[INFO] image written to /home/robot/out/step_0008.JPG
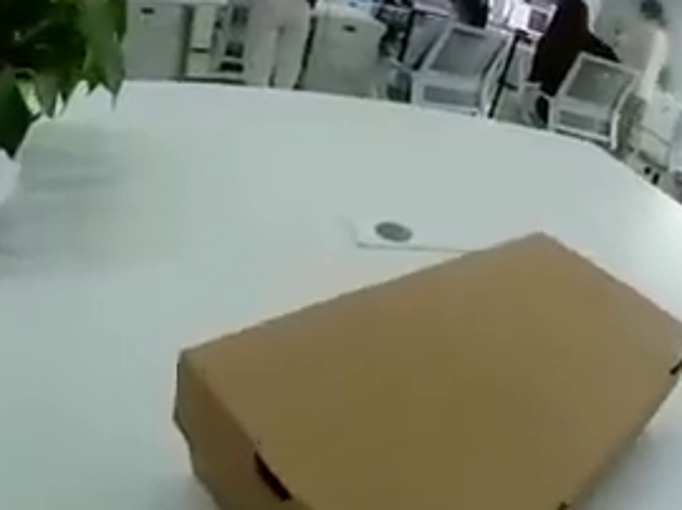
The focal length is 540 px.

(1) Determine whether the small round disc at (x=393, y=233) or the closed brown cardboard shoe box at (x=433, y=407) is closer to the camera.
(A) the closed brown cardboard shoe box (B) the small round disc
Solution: (A) the closed brown cardboard shoe box
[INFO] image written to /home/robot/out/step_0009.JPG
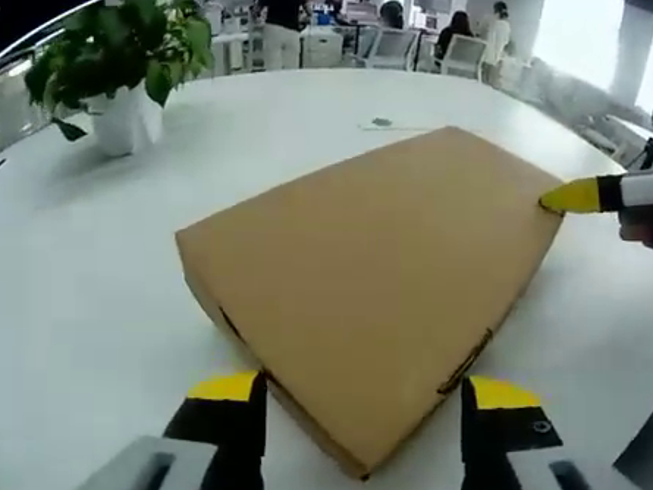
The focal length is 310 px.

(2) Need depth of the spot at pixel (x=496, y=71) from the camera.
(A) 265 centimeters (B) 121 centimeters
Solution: (A) 265 centimeters
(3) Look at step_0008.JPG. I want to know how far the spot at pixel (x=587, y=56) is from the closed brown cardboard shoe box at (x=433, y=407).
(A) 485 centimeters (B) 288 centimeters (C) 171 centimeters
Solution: (B) 288 centimeters
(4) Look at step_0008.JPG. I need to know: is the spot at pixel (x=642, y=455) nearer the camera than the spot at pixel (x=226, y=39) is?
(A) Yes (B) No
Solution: (A) Yes
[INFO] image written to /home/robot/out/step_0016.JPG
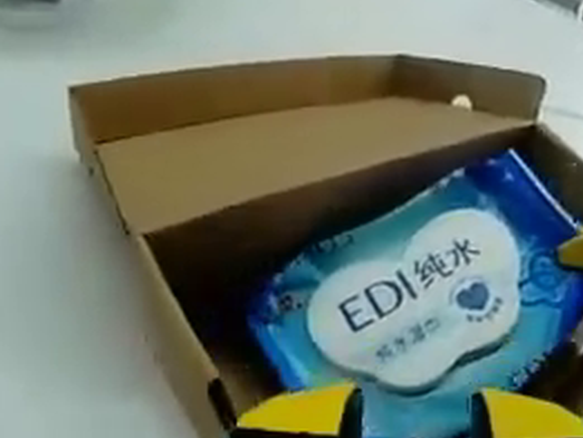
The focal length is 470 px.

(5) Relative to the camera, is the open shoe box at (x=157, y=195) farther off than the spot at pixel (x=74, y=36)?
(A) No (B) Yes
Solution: (A) No
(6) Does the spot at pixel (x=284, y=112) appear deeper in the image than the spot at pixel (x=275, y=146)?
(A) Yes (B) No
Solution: (A) Yes
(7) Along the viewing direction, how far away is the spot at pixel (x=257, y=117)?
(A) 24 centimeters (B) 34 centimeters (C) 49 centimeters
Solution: (B) 34 centimeters
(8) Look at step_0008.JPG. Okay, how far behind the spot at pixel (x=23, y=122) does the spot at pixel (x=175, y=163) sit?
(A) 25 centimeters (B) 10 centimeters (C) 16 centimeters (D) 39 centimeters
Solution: (A) 25 centimeters
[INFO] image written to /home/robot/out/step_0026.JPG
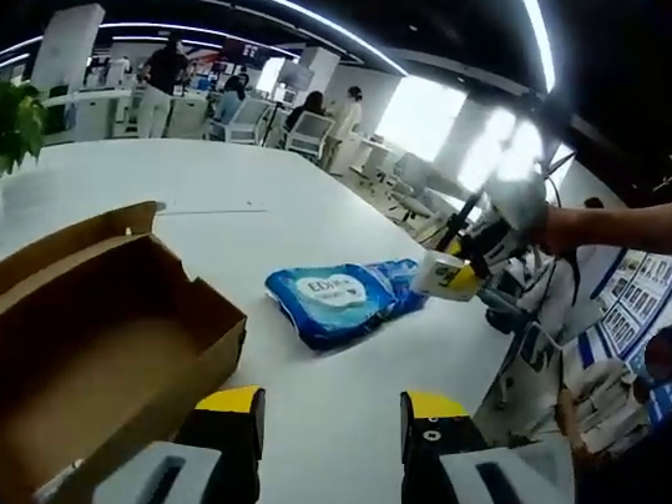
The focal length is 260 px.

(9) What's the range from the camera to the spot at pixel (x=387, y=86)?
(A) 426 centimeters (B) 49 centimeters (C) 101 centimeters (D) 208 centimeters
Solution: (A) 426 centimeters
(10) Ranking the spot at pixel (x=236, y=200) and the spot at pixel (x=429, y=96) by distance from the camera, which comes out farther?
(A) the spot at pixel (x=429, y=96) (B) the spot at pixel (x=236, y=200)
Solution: (A) the spot at pixel (x=429, y=96)
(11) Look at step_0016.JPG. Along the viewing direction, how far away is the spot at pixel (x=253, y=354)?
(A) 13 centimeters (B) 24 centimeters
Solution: (B) 24 centimeters
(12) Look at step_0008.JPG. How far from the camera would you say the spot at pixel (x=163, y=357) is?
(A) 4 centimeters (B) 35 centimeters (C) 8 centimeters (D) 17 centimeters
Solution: (B) 35 centimeters
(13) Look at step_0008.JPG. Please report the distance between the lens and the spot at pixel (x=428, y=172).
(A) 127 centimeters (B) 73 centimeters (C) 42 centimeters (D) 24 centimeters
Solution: (B) 73 centimeters
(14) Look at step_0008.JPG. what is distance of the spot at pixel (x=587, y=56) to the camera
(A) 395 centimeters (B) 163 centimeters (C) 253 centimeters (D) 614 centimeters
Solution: (C) 253 centimeters
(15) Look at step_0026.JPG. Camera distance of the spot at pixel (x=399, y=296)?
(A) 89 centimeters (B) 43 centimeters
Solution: (B) 43 centimeters
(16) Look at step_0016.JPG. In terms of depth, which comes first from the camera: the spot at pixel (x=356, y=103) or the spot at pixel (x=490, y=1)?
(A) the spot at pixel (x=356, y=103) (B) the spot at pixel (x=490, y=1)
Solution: (A) the spot at pixel (x=356, y=103)
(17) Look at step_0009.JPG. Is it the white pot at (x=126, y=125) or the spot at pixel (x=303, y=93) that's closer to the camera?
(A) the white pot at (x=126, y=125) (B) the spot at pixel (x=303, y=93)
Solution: (A) the white pot at (x=126, y=125)
